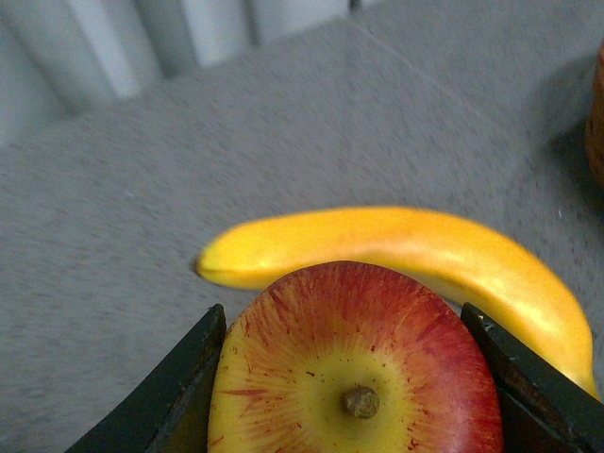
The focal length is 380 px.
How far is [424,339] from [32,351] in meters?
0.201

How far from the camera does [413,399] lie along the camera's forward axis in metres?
0.072

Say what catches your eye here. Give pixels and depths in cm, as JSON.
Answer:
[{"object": "held apple", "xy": [354, 367], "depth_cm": 7.5}]

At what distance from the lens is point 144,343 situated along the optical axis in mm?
191

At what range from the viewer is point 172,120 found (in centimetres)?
28.8

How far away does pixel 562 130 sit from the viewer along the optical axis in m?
0.267

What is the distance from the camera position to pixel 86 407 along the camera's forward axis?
0.570 ft

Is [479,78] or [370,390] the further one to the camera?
[479,78]

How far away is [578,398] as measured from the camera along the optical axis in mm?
66

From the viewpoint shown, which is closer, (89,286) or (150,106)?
(89,286)

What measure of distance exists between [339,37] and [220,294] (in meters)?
0.267

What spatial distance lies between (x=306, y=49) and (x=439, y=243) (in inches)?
9.39

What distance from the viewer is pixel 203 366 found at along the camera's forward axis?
0.076 metres

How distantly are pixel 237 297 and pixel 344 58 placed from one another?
0.766 feet

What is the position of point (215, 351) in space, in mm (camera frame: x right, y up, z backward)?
(-19, -26, -83)

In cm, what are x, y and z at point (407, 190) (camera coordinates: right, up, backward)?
(6.8, 2.7, -24.1)

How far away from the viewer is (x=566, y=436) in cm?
6.2
